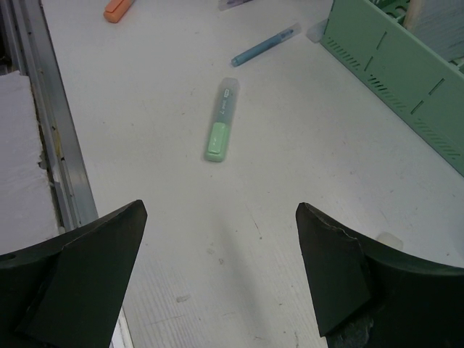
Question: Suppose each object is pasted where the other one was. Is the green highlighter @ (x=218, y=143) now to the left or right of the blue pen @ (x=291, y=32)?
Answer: right

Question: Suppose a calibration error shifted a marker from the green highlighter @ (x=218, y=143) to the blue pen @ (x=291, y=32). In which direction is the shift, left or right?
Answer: right

